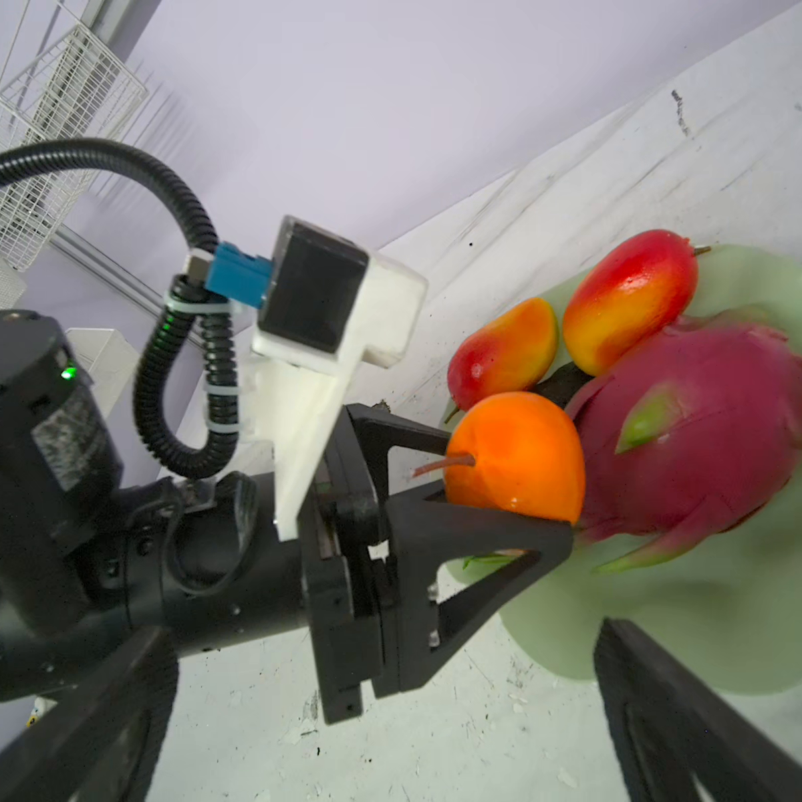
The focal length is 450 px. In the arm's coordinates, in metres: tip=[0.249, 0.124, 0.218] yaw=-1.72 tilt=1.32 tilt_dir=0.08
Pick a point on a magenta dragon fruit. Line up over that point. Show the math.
Magenta dragon fruit: at (693, 419)
Going straight down, the gripper lands at: (669, 751)
Offset right in the picture ≈ 0.073 m
Offset up in the picture ≈ 0.095 m
Picture right, in the arm's axes = (cos(yaw), sin(yaw)) = (cos(-1.72), sin(-1.72)) = (-0.149, -0.989)
Picture up, in the arm's axes = (-sin(yaw), cos(yaw)) = (0.989, -0.149)
Move = offset right * picture right + offset up * picture up = 0.073 * (-0.149, -0.989) + 0.095 * (0.989, -0.149) = (0.083, -0.086) m
New position = tip + move = (0.249, 0.124) + (0.083, -0.086) = (0.332, 0.038) m
Length of the move = sqrt(0.083^2 + (-0.086)^2) = 0.120 m
Lined up to begin with (within 0.02 m)? 0.120 >= 0.02, so no
